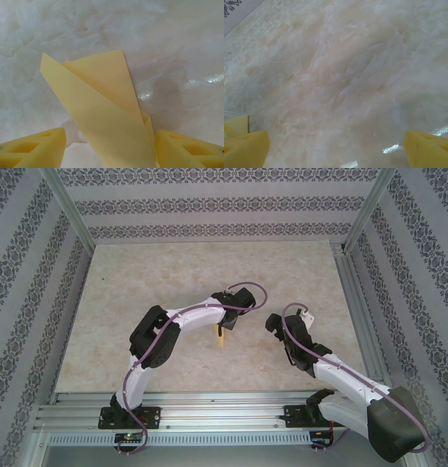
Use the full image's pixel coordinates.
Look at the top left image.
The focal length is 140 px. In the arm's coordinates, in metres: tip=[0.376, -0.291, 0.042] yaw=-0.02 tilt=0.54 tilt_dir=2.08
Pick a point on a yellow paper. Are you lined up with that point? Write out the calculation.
Yellow paper: at (105, 105)
Going straight down, the gripper lands at: (117, 127)
Offset right in the picture ≈ -0.011 m
Offset up in the picture ≈ 0.018 m
Picture right, in the arm's axes = (cos(yaw), sin(yaw)) = (cos(-0.02), sin(-0.02)) = (1.000, -0.020)
Picture up, in the arm's axes = (-sin(yaw), cos(yaw)) = (0.020, 1.000)
Move = offset right × picture right + offset up × picture up = -0.011 × (1.000, -0.020) + 0.018 × (0.020, 1.000) = (-0.011, 0.018) m
Goal = tip + move = (0.376, -0.291) + (-0.011, 0.018) = (0.365, -0.273) m
Distance to move = √((-0.011)² + 0.018²) = 0.021 m
Lined up (within 0.02 m)? 0.021 ≥ 0.02, so no
